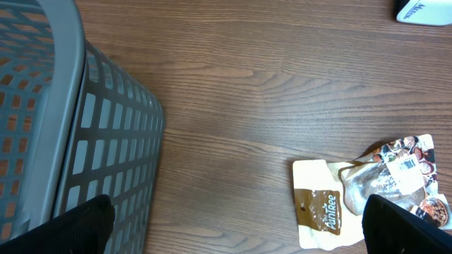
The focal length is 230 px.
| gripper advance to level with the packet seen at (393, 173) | 0.200 m |
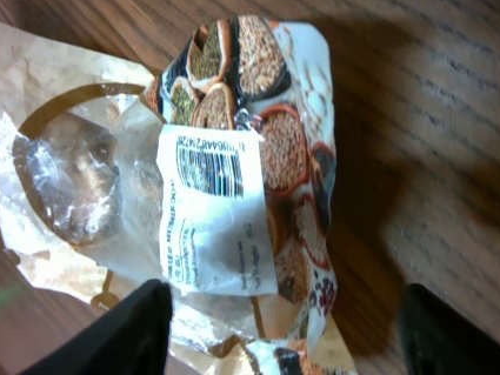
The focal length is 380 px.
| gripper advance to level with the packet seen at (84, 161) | 0.058 m |
